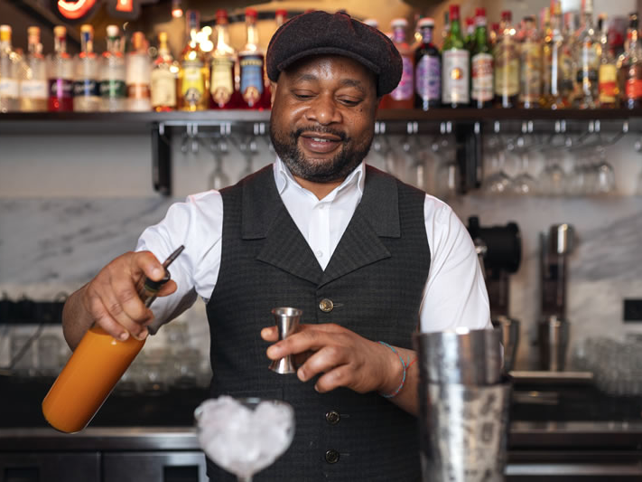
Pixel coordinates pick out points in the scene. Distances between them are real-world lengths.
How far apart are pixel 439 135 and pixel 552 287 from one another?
695 mm

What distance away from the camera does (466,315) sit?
1391 mm

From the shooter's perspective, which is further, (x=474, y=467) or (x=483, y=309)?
(x=483, y=309)

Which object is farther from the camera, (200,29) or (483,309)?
(200,29)

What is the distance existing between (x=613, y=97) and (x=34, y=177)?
2.09m

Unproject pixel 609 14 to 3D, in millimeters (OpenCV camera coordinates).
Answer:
(1071, -837, 2660)

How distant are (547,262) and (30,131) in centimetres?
197

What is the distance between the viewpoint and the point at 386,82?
1.42 metres

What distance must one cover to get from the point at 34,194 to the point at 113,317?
1920 millimetres

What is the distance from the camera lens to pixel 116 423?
80.9 inches

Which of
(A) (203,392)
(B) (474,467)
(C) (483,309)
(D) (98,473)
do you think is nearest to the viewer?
(B) (474,467)

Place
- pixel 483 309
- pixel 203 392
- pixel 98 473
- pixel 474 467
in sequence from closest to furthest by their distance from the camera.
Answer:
pixel 474 467 < pixel 483 309 < pixel 98 473 < pixel 203 392

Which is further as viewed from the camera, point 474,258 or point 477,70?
point 477,70

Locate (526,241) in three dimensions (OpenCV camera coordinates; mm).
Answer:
(774, 3, 2696)

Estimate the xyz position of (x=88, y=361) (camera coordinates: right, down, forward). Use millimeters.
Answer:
(-330, 170, 1014)

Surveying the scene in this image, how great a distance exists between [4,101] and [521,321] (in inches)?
78.2

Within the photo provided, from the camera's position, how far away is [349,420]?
1.35 m

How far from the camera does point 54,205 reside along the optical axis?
269 centimetres

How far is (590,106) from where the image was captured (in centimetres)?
238

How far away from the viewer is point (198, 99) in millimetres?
2346

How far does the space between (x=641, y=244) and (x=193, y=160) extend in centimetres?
173

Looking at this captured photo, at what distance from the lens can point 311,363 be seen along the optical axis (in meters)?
0.87

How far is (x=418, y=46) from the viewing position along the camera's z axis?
2.46 m
